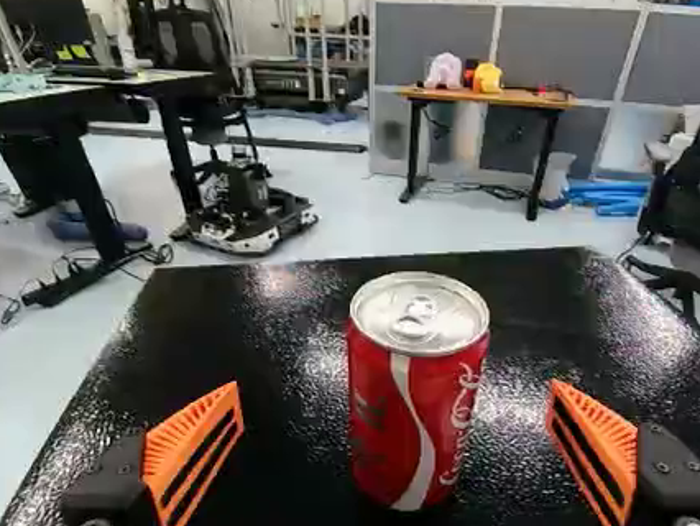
(1) Is the red drink can at <416, 339>'s width under 2 cm? Reply YES or NO.
Solution: NO
(2) What size is the red drink can at <416, 339> along its longest edge? [cm]
Solution: around 11.4 cm
(3) What's the z-distance of the red drink can at <416, 339> from the camera? [cm]
Solution: around 14.6 cm
